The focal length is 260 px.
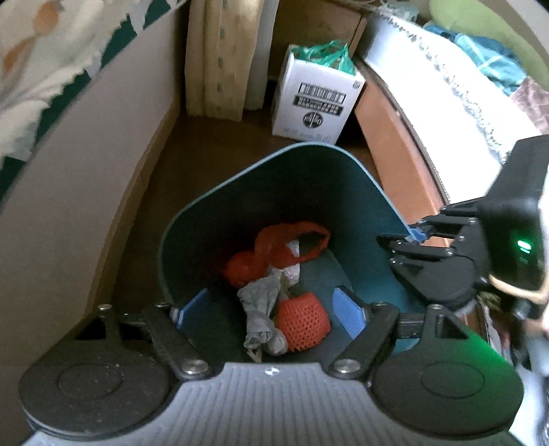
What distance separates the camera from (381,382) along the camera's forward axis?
49 mm

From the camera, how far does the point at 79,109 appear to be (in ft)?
0.74

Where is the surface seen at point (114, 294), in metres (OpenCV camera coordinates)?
(-0.320, 0.141, 0.425)

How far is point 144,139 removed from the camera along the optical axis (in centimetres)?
51.6

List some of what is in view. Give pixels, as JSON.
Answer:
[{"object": "red bag", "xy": [274, 254]}, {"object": "bin", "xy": [364, 219]}]

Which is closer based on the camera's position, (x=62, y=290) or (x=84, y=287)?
(x=62, y=290)

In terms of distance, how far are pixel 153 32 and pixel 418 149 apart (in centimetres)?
59.0

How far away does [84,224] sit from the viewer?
31.1 centimetres

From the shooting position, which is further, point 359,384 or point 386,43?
point 386,43

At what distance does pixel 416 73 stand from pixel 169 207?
0.66m

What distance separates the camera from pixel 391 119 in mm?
513

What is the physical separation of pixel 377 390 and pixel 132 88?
525mm

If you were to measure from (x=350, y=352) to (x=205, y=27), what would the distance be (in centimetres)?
63.2

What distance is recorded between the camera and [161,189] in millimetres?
574

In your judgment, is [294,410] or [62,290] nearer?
[294,410]

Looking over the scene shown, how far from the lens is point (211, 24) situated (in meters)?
0.43

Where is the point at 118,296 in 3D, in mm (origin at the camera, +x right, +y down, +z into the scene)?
(-310, 146, 426)

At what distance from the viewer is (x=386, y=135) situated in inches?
20.41
